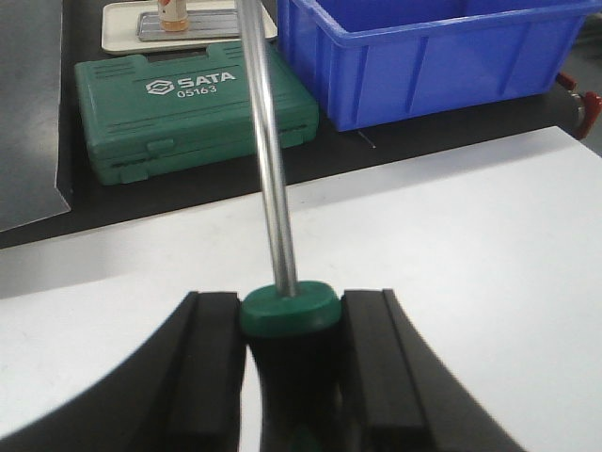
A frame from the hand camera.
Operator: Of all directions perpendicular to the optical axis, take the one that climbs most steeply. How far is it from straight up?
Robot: About 46°
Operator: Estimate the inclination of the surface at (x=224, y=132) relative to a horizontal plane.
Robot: About 87°
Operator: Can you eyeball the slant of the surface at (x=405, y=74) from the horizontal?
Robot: About 86°
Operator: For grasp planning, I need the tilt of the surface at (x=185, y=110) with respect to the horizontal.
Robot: About 1°
